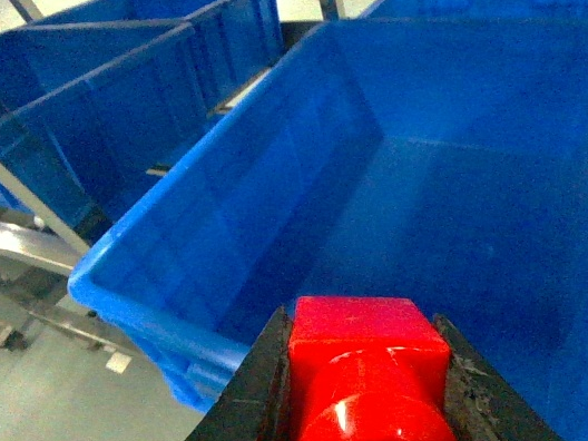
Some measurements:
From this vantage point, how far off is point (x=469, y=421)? Around 7.1 centimetres
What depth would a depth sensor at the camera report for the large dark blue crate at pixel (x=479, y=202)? Around 50.6 centimetres
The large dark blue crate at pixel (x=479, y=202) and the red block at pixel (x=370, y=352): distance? Around 47.0 centimetres
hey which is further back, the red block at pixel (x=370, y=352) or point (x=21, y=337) Point (x=21, y=337)
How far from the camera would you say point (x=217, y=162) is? Around 40.2 centimetres
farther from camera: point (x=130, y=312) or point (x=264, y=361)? Point (x=130, y=312)
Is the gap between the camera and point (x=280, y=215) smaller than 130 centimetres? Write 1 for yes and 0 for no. 1
